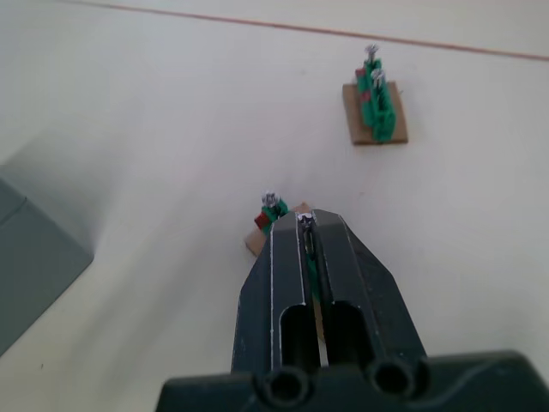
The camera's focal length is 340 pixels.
> Figure out whether the spot at pixel (26, 215) or the spot at pixel (285, 260) is nearer the camera.
spot at pixel (285, 260)
> Are the camera and the spot at pixel (386, 97) separated by more than 23 cm? Answer yes or no.
No
> depth of the spot at pixel (372, 293)
Measure in cm. Number only.
6.5
> Estimate the camera's range to the spot at pixel (382, 154). Measure in cm. Number only.
16.4
> how far away is the spot at pixel (57, 287) from the camera in this shot
Measure in cm. Number only.
13.2
> Tell me how far it is between the spot at pixel (285, 260) and the spot at pixel (386, 97). Measure in cm. Number only.
11.2
> How much distance separates the camera from the spot at pixel (348, 246) (cm)? Number only.
7.5
